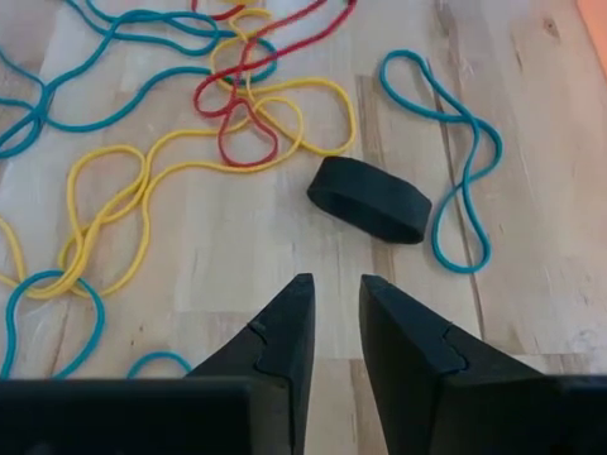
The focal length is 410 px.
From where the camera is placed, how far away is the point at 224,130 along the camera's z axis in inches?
8.45

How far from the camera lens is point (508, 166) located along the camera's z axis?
211 millimetres

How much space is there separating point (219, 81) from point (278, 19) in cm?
6.0

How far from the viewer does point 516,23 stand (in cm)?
25.7

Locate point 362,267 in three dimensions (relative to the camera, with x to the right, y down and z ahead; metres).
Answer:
(0.026, 0.018, 0.186)

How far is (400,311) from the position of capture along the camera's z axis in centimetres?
8.3

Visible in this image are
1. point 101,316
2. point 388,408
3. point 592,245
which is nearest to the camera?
point 388,408

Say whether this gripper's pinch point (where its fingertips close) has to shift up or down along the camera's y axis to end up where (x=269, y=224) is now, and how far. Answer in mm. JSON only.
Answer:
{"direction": "up", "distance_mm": 19}

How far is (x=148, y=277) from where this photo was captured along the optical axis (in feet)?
0.592

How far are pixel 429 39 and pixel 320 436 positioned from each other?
0.225 m

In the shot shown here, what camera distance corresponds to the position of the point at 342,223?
0.194 metres

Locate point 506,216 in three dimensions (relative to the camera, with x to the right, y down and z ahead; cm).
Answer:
(9.8, -0.5, 19.8)

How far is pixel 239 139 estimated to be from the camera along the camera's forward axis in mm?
213

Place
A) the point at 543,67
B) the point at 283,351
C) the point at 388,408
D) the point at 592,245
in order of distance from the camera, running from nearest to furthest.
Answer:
the point at 283,351, the point at 388,408, the point at 592,245, the point at 543,67

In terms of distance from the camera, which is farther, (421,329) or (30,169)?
(30,169)

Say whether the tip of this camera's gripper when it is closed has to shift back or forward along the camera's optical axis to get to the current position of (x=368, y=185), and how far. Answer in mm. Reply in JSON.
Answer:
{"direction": "forward", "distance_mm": 72}

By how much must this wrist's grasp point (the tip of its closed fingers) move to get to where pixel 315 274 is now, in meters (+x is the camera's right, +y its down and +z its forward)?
(-0.006, 0.003, 0.074)

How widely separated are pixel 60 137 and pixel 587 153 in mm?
275

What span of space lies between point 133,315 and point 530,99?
0.771 ft

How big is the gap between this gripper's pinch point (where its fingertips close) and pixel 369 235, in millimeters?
86

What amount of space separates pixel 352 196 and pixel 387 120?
0.066 m

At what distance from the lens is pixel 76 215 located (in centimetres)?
19.1

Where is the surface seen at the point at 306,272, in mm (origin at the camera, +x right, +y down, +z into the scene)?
(1, 20, 184)

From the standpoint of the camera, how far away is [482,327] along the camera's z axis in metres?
0.176

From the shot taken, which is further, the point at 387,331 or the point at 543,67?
the point at 543,67

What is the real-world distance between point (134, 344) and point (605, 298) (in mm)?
205

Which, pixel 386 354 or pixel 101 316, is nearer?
pixel 386 354
